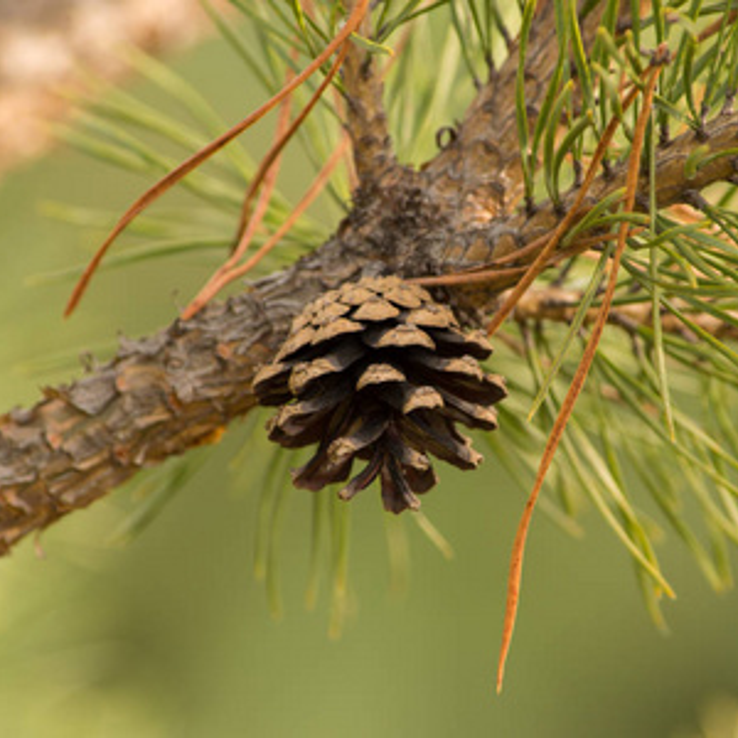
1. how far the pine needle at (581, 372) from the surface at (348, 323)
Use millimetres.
Estimated: 37 millimetres.
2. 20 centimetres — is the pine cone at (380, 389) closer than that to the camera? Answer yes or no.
no
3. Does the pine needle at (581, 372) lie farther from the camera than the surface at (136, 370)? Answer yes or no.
no
